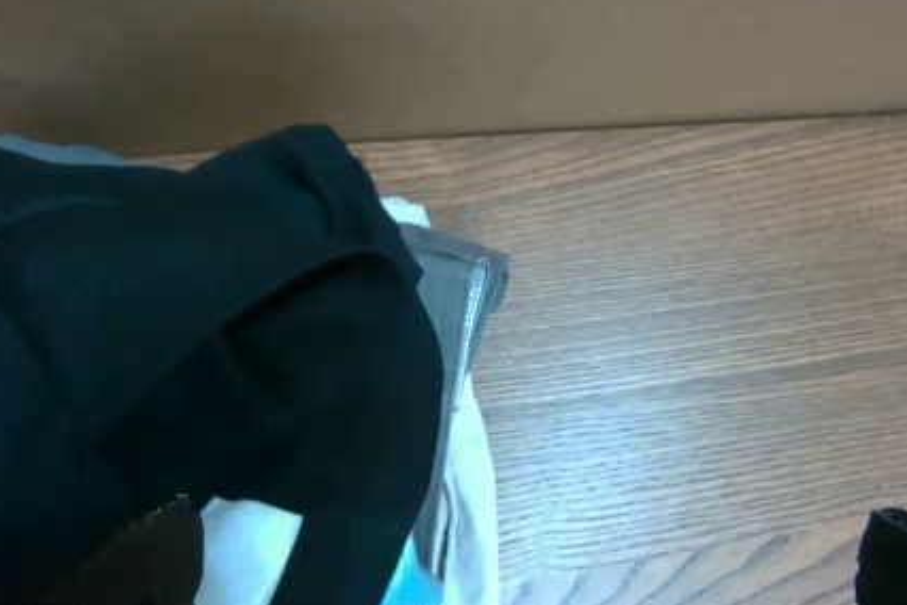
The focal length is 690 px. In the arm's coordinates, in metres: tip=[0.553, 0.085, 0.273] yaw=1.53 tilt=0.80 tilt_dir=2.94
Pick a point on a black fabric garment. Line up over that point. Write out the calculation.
Black fabric garment: at (141, 331)
Where the gripper would land: (444, 528)
Error right in the picture ≈ -0.080 m
Error up in the picture ≈ 0.042 m
Picture right, in the arm's axes = (cos(yaw), sin(yaw)) = (cos(1.53), sin(1.53)) = (0.041, 0.999)
Picture up, in the arm's axes = (-sin(yaw), cos(yaw)) = (-0.999, 0.041)
Move = error right × picture right + error up × picture up = -0.080 × (0.041, 0.999) + 0.042 × (-0.999, 0.041) = (-0.045, -0.078) m
Target = tip + move = (0.553, 0.085) + (-0.045, -0.078) = (0.508, 0.007) m
Length of the move = √((-0.045)² + (-0.078)²) = 0.090 m
Lined up before the move (within 0.02 m)? 0.090 ≥ 0.02, so no
